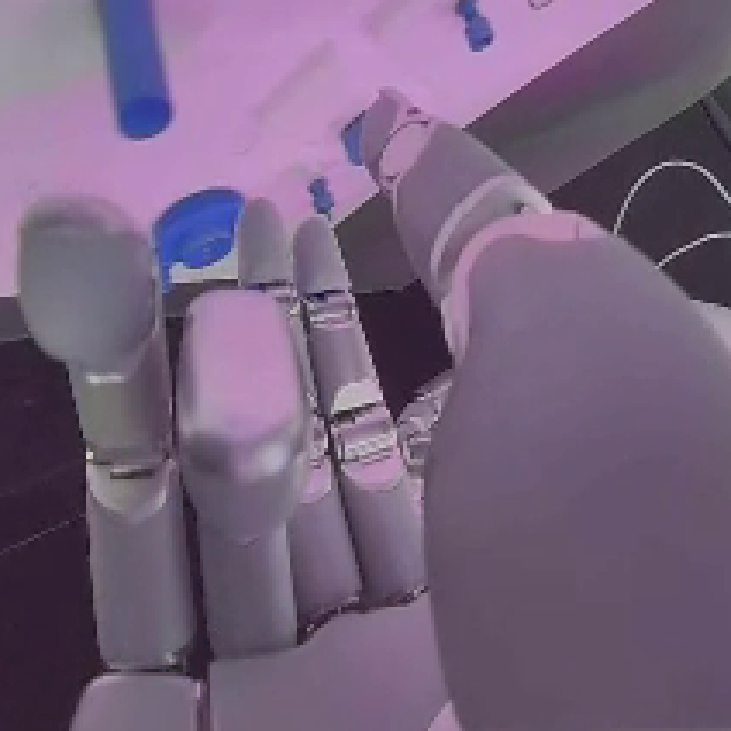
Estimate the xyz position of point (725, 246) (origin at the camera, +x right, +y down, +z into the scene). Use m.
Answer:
(0.565, -0.147, 0.578)

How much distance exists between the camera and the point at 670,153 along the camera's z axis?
0.589 metres

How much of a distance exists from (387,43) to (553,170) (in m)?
0.433

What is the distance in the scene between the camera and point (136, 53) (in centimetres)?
10.9

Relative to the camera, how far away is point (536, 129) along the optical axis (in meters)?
0.396

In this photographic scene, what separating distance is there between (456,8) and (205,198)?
0.163 meters

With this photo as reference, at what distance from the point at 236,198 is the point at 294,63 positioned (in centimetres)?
9.5

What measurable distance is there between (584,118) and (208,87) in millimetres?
390

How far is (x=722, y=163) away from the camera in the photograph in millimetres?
560

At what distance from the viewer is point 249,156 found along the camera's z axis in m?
0.250

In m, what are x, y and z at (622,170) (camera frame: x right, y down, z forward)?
(0.393, -0.242, 0.618)

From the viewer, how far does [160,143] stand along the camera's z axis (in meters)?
0.203

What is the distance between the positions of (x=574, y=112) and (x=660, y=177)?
336 mm

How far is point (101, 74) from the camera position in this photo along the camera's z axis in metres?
0.150

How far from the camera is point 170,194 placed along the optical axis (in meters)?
0.246

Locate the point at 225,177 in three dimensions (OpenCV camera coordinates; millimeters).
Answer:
(-83, -85, 257)

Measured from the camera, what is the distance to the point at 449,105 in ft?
0.934

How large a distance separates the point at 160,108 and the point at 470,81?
0.215 metres
